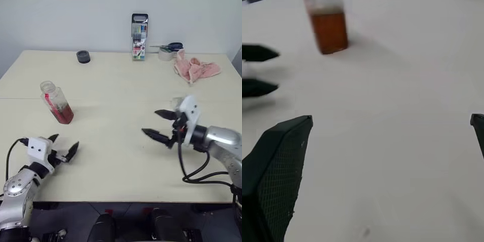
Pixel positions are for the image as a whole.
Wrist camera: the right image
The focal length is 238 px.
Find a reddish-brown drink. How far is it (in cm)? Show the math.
Pixel: (329, 32)
Opposite edges: (327, 13), (333, 53)
Span in the image = sqrt((333 - 327)**2 + (53 - 13)**2) = 40 px
Physical span ~ 6.8 cm
Distance = focal length * physical span / span in the image = 238 * 6.8 / 40 = 40.5 cm
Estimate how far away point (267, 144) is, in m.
0.069
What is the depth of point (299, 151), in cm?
8.5
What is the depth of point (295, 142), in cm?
8.1
